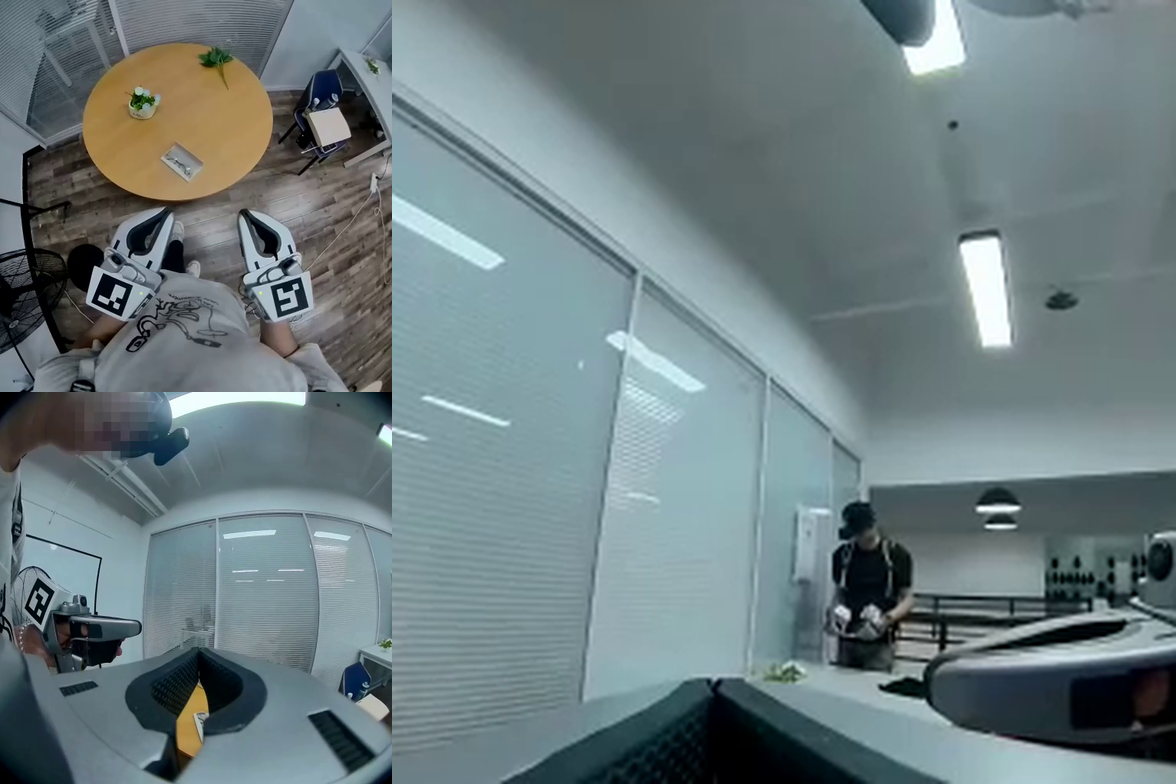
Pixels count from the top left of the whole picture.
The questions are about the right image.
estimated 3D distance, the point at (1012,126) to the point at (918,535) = 14 feet
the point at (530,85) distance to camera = 5 feet
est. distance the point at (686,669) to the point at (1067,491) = 14 feet
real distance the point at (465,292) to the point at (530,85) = 3 feet
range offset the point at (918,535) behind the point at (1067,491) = 3 feet
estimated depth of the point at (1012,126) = 9 feet
